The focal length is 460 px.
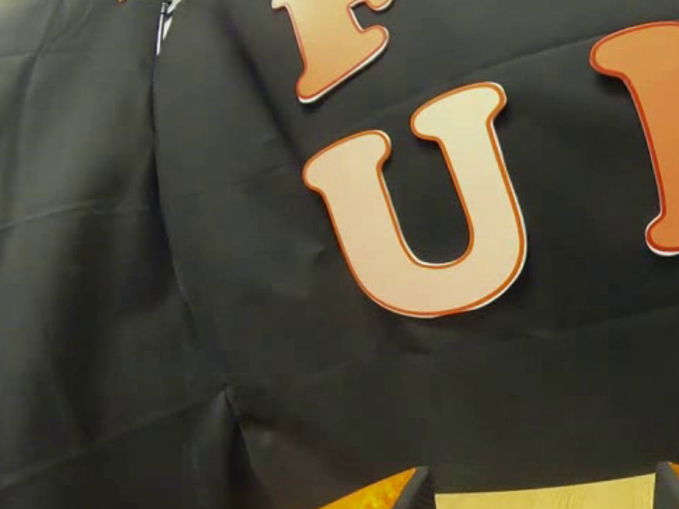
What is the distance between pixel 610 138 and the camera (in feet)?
1.45

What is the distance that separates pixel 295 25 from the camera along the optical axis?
0.73 m

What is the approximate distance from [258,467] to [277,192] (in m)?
0.54

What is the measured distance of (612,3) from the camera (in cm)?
41.7

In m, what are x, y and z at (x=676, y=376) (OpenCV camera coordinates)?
(0.437, 0.191, 0.452)

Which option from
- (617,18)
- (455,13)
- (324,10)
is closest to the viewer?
(617,18)

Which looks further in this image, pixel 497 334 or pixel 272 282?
pixel 272 282

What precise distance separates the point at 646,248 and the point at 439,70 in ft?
1.28

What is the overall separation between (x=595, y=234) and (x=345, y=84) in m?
0.46

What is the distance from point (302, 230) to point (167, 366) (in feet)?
1.22

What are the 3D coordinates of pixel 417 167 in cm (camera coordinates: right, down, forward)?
(10.2, -13.6, 60.5)

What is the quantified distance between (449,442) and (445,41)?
0.70 m

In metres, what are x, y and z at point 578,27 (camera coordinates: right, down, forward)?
(0.264, -0.341, 0.448)

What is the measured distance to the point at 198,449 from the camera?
0.72 m

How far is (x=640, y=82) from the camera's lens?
1.334 feet

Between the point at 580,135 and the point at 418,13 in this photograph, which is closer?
the point at 580,135

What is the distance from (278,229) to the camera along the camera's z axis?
2.489ft

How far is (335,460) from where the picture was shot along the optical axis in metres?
0.75

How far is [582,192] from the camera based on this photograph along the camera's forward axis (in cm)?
47.6

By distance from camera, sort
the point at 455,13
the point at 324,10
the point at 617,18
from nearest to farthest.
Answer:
the point at 617,18 → the point at 455,13 → the point at 324,10

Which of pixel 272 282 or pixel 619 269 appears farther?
pixel 272 282

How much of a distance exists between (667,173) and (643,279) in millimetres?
157

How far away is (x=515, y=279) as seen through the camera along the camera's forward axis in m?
0.54
